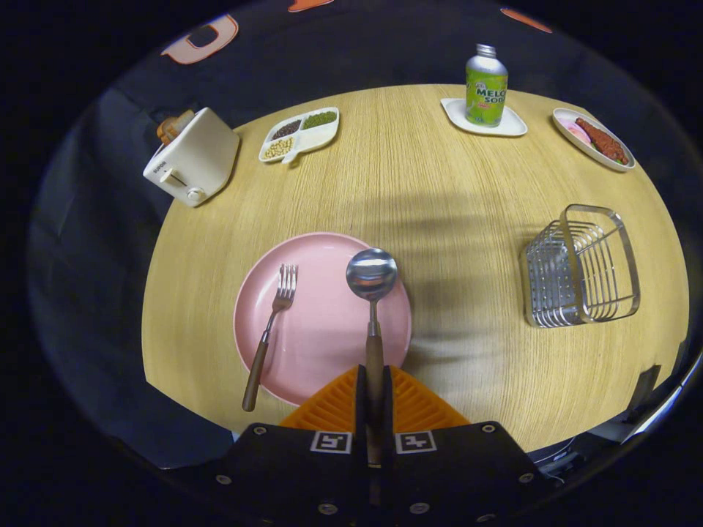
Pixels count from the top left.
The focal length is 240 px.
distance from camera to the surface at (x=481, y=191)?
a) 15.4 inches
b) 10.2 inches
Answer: b
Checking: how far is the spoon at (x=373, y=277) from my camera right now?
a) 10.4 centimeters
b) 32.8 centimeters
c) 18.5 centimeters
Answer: c
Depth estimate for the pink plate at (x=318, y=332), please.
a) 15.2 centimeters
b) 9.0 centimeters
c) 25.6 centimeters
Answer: c
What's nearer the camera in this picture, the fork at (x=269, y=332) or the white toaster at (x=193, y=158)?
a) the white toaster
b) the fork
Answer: b
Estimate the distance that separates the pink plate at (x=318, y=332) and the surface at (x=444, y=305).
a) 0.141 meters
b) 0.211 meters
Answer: a
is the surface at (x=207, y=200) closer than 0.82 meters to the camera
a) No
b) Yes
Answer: b
